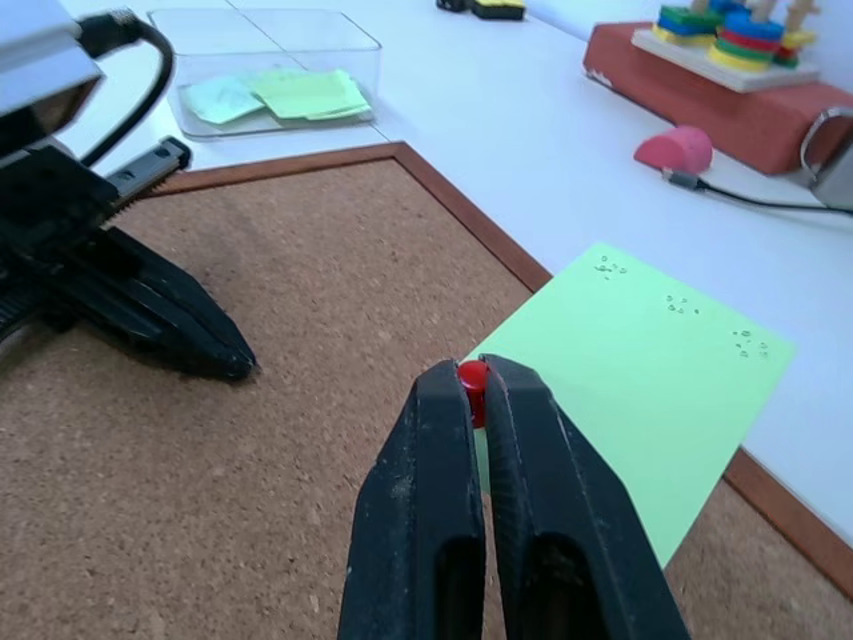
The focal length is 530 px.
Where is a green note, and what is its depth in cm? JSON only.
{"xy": [664, 376], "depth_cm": 12.6}
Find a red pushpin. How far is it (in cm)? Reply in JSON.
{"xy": [472, 372], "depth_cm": 10.0}
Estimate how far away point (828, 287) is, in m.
0.33
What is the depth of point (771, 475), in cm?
20.1
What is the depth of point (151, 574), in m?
0.15
